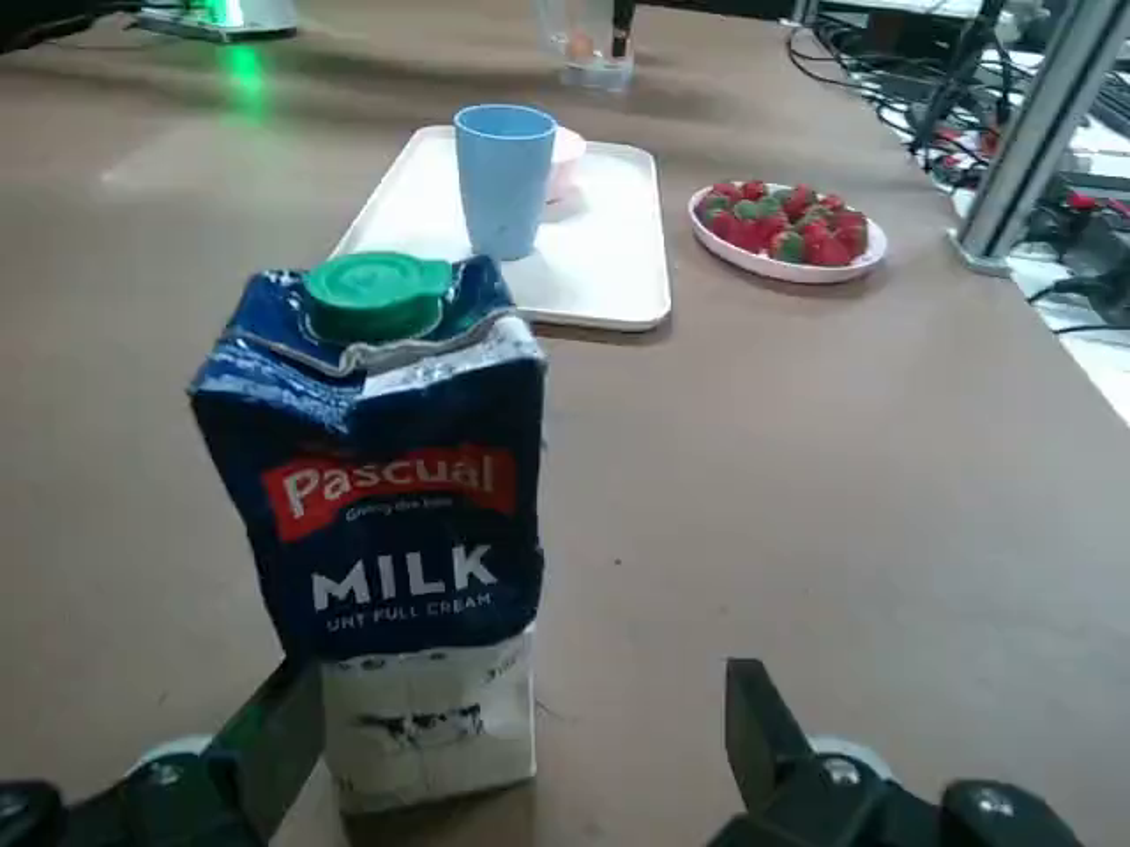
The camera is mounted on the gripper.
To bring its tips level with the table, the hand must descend 133 mm.
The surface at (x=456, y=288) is 190 mm above the table.
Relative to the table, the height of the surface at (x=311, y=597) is 134 mm.
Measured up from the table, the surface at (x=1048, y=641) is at 0 mm.
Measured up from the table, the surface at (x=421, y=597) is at 129 mm.
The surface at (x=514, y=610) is 118 mm above the table.
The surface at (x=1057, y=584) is 0 mm above the table.
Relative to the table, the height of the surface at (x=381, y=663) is 103 mm.
